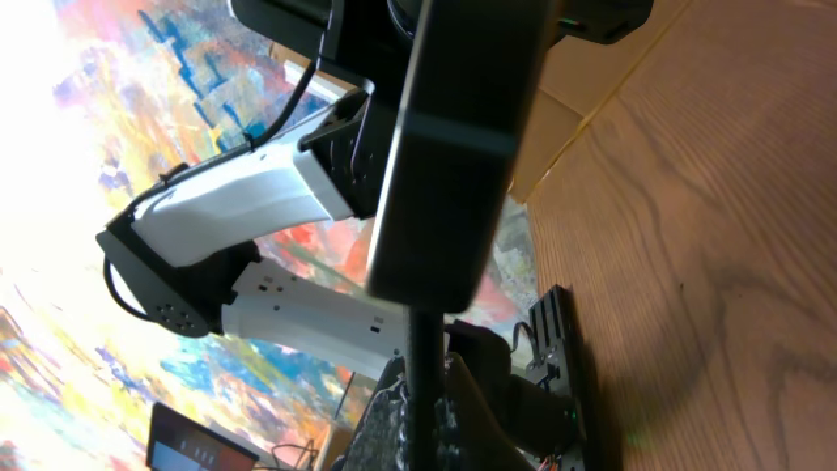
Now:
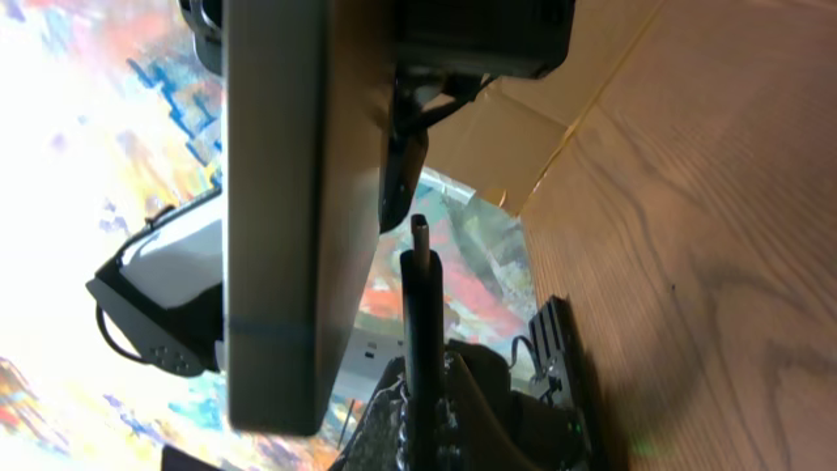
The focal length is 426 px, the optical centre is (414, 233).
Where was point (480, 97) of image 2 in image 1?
hidden
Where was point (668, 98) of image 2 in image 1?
[692, 95]
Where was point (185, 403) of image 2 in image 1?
[176, 363]
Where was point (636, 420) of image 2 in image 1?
[632, 412]
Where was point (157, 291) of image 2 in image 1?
[168, 249]
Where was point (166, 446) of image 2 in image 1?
[157, 403]
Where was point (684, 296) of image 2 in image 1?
[692, 295]
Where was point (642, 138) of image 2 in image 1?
[661, 133]
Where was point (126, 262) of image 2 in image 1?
[138, 217]
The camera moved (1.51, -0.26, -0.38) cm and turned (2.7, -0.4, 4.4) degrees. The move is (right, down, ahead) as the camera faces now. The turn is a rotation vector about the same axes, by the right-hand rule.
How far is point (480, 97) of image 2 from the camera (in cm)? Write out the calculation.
Match in image 1: hidden, so can't triangulate
Estimated depth ≈ 82.2 cm
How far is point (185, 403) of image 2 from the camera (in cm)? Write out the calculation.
Match in image 1: (176, 363)
Lens distortion: small
With the camera's turn undone = (176, 363) rotated by (-2.7, 0.4, -4.4) degrees = (188, 403)
Shift in x = 188 - 185 = 3 px, too small to triangulate
Estimated depth ≈ 143.9 cm
